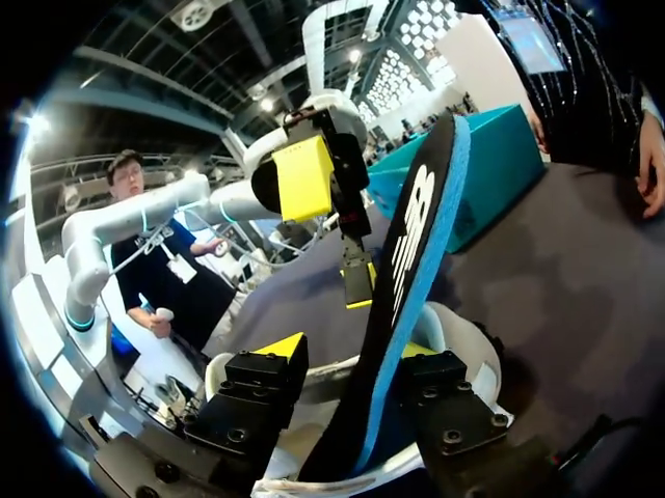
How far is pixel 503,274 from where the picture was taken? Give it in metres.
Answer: ~0.209 m.
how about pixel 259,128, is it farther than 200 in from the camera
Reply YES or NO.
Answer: YES.
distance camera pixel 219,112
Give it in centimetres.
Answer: ~489.5 cm.
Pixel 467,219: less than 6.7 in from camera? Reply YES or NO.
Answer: NO.
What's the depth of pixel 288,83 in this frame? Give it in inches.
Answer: ~209.8 in.
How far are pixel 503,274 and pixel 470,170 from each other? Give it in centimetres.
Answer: ~15.1 cm.
